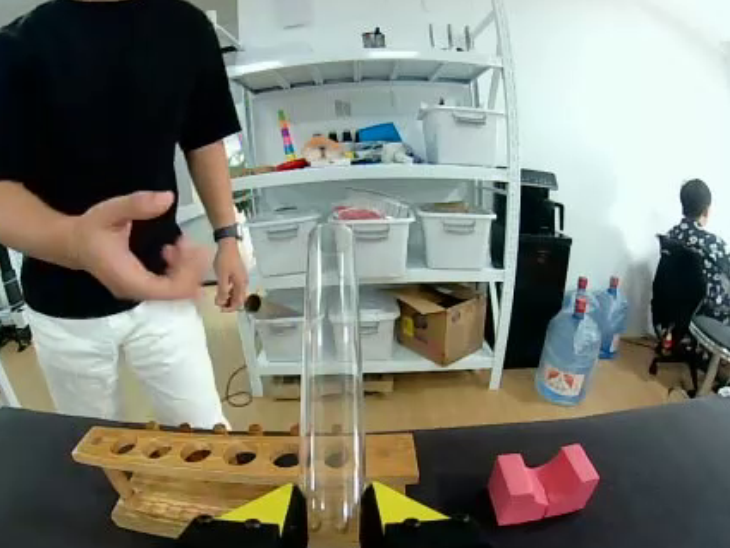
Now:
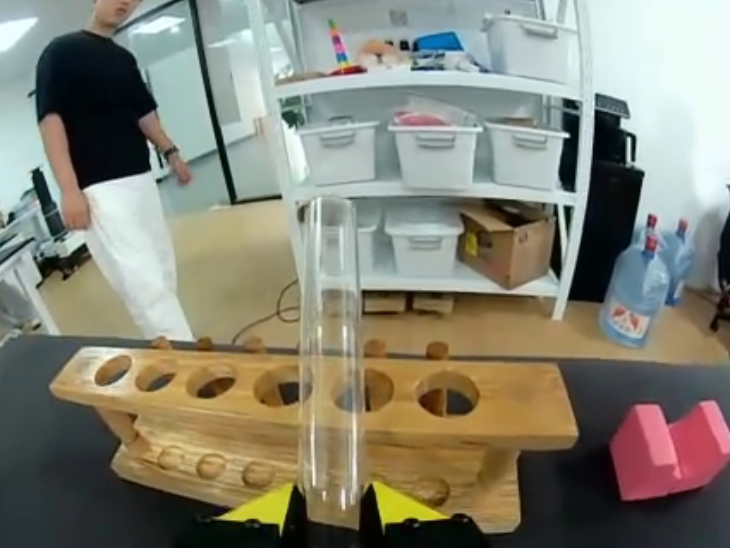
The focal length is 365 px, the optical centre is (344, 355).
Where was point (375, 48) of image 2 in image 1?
[319, 143]
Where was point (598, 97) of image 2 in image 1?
[526, 173]
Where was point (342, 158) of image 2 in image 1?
[287, 250]
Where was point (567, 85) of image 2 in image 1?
[495, 167]
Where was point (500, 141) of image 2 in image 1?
[431, 229]
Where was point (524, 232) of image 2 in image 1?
[457, 311]
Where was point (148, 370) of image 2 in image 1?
[148, 444]
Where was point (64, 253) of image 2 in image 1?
[20, 324]
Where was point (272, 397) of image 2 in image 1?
[235, 460]
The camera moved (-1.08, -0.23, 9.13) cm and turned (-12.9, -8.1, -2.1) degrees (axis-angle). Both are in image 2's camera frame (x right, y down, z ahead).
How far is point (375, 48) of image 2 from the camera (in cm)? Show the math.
In image 1: (319, 143)
Lens distortion: too large to triangulate
Estimated depth: about 92.0 cm
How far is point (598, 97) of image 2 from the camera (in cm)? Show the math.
In image 1: (526, 173)
Lens distortion: too large to triangulate
Estimated depth: about 99.9 cm
